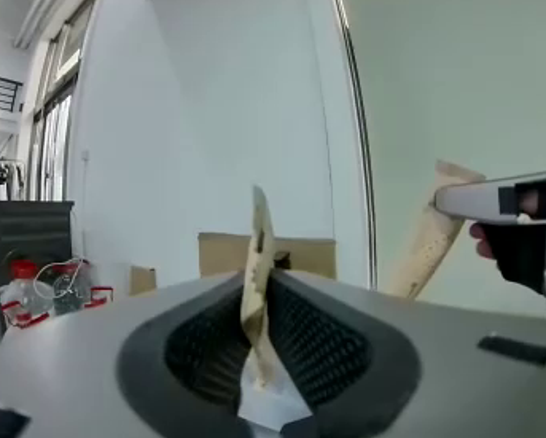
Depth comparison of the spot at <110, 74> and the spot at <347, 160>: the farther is the spot at <110, 74>.
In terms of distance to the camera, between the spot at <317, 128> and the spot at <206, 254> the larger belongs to the spot at <206, 254>.
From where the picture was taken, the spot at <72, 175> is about 1.82 m away.
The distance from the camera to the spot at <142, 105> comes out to 1.27 m.
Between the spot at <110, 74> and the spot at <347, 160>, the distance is 1.98 m.
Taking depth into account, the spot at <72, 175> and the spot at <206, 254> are 1.81 m apart.
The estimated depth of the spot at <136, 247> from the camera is 1.37 m.
